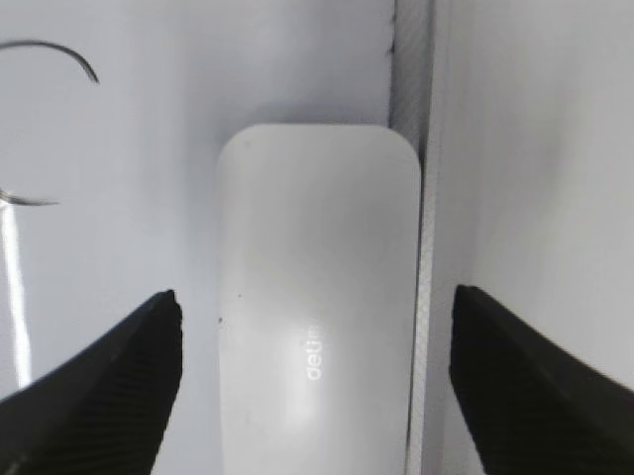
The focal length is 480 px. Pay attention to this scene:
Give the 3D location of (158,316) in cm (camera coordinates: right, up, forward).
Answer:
(-3.4, -2.0, 10.2)

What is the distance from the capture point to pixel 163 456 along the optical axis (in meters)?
0.211

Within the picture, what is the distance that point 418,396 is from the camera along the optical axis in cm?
20.8

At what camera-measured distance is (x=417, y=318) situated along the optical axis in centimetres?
20.0

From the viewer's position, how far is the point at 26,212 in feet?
0.631

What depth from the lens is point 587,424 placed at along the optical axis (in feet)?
0.218

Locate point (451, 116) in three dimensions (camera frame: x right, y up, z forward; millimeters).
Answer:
(50, 39, 185)

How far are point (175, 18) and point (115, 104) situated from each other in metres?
0.039

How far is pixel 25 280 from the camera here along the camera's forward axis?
198 mm

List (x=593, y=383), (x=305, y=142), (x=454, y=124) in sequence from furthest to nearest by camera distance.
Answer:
(x=454, y=124), (x=305, y=142), (x=593, y=383)

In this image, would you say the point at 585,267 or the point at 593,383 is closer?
the point at 593,383

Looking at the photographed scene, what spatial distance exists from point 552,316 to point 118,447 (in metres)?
0.173

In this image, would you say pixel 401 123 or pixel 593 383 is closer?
pixel 593 383

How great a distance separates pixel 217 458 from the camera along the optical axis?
0.210 m

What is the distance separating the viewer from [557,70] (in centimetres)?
18.1

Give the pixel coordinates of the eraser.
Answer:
(318,197)

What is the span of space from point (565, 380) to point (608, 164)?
0.137 meters

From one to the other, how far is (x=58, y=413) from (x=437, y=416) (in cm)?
17.4
